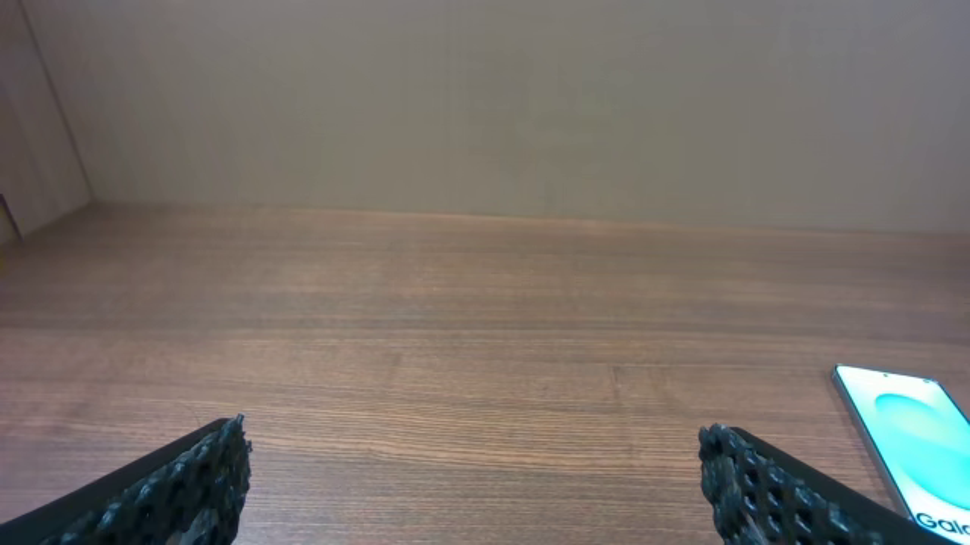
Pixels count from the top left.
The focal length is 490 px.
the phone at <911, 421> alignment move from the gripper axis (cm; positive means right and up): (+28.7, -16.1)
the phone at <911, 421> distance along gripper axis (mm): 181
